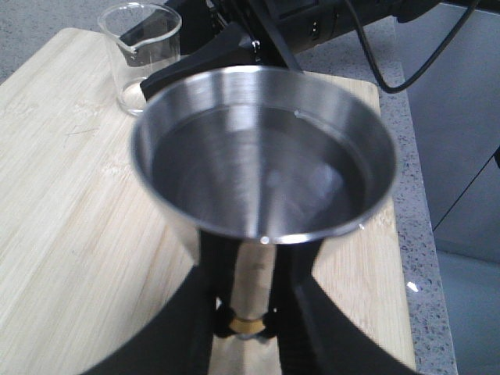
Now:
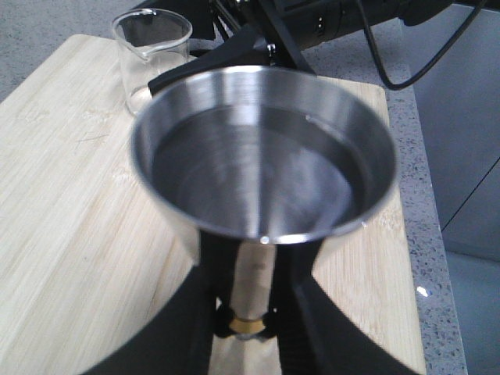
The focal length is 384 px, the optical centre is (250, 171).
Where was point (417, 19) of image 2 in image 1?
[410, 16]
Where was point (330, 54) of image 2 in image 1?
[323, 51]
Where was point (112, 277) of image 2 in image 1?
[100, 271]
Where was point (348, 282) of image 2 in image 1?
[339, 276]
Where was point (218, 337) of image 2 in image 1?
on the gripper
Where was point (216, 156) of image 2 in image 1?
moved
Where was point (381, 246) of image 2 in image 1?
[372, 241]
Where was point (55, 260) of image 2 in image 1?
[41, 254]
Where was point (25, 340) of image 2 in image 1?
[10, 334]
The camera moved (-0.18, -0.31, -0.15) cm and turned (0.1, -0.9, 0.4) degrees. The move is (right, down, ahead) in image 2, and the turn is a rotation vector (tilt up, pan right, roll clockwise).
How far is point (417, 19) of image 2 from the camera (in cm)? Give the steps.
Match in image 1: (410, 16)
Lens distortion: small
Corrected for the turn = (410, 16) rotated by (-0.1, 0.9, -0.4) degrees = (416, 15)
Shift in y = 15 - 19 = -4 px, too small to triangulate
Estimated depth ≈ 30.2 cm
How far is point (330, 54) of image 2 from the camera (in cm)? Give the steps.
Match in image 1: (323, 51)
Lens distortion: small
Corrected for the turn = (323, 51) rotated by (-0.1, 0.9, -0.4) degrees = (328, 51)
Shift in y = 51 - 54 = -3 px, too small to triangulate
Estimated depth ≈ 39.8 cm
